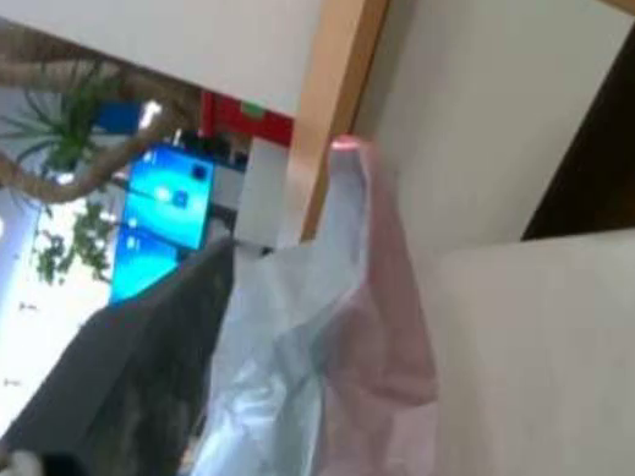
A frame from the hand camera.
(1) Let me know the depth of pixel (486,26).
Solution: Approximately 13.9 inches.
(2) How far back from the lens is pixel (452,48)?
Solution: Approximately 14.3 inches.
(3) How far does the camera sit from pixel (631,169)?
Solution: Approximately 25.3 inches.
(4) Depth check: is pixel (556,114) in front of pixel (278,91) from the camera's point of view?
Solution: Yep.
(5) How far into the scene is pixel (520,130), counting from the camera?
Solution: Approximately 15.6 inches.
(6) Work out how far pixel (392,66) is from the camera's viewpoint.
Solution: Approximately 14.7 inches.
